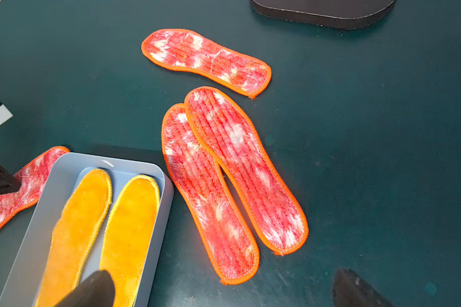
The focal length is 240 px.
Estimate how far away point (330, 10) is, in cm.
33.5
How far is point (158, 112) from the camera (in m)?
0.38
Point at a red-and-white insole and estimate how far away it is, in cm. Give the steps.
Position in the image: (222, 128)
Opposite edges: (197, 88), (299, 247)
Apparent size = √((299 − 197)² + (247 − 88)²) = 189 px
Physical size ≈ 24.3 cm
Depth = focal length × physical size / apparent size = 240 × 24.3 / 189 = 30.9 cm
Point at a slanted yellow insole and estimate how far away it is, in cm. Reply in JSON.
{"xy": [85, 211], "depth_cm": 33.6}
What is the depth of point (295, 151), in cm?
30.0
